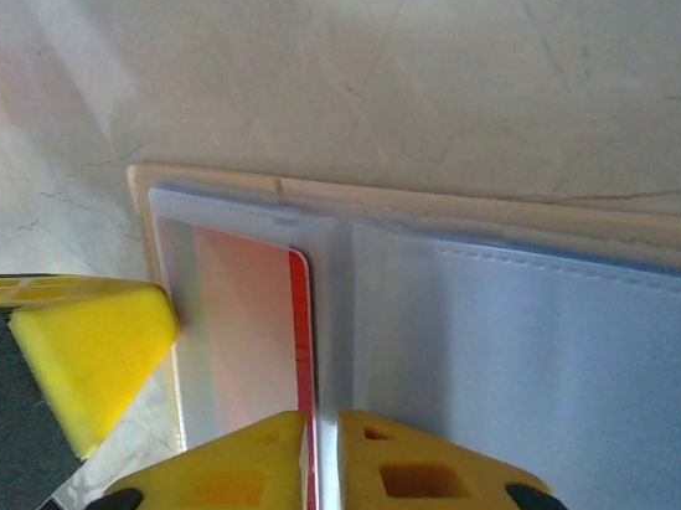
Q: Which of these two is further from the camera: point (304, 216), point (196, 405)?
A: Point (196, 405).
Q: Which of these two is further from the camera: point (221, 362), point (232, 482)?
A: Point (221, 362).
Q: Which of these two is further from the camera: point (283, 298), point (84, 183)?
A: Point (84, 183).
